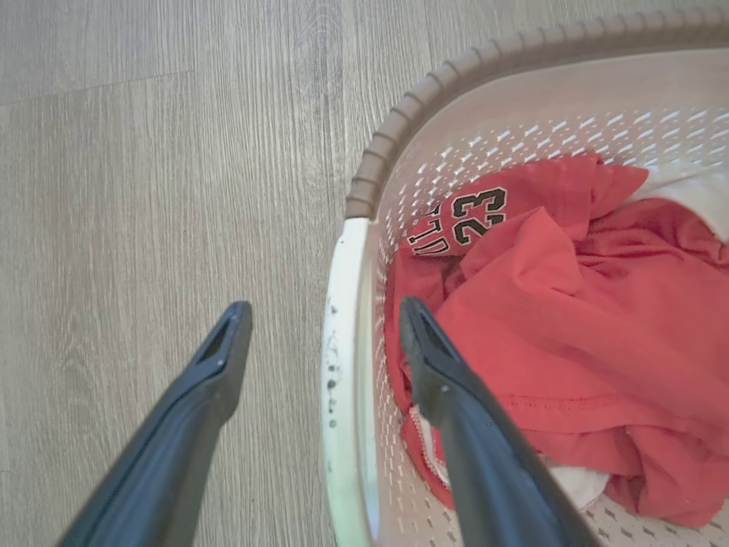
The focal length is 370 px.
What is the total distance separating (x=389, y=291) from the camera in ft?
0.76

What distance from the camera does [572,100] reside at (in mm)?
155

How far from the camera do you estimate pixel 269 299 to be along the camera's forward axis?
27.2 cm

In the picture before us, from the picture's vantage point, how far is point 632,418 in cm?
18.9

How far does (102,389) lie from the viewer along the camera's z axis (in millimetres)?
275

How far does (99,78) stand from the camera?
28.9 centimetres

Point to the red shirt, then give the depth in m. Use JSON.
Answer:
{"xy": [612, 343], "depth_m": 0.181}

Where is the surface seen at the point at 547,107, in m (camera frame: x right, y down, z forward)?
(0.077, -0.070, 0.158)

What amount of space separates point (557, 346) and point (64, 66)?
431 mm

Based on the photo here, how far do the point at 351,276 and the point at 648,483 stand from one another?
20.5 cm

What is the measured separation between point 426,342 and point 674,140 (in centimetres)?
19.0

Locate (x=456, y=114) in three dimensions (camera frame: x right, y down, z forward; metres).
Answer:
(0.034, -0.060, 0.141)

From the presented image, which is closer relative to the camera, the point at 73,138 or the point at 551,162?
the point at 551,162

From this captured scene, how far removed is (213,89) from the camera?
0.934 feet

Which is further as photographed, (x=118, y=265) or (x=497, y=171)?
(x=118, y=265)

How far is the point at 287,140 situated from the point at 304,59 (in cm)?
6.8

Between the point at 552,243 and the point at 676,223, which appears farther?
the point at 676,223

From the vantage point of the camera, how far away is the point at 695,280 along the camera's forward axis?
20.0 cm
